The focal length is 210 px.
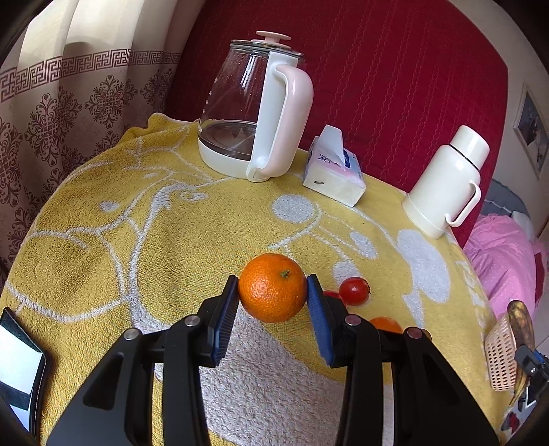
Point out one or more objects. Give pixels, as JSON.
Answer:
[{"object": "phone", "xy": [21, 371]}]

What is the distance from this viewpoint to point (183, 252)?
170mm

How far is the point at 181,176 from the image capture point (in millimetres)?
243

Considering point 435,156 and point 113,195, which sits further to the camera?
point 435,156

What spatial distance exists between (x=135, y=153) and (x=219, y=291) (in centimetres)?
22.3

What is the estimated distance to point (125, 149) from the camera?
0.220 meters

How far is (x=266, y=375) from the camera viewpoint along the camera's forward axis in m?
0.120

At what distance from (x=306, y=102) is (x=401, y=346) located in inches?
7.91

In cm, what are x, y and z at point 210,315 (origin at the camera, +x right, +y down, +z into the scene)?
(-2.6, 3.8, 8.1)

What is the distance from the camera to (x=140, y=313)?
0.396ft

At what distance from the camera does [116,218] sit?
165 millimetres

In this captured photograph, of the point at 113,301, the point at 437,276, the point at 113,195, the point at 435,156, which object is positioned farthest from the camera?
the point at 435,156

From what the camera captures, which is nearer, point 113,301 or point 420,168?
point 113,301

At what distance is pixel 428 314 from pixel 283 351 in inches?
7.96

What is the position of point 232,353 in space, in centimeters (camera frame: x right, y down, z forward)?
(-2.8, 8.8, 12.7)

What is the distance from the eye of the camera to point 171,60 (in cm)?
55.4

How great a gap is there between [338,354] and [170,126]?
1.160 feet

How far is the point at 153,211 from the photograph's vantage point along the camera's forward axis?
0.589ft
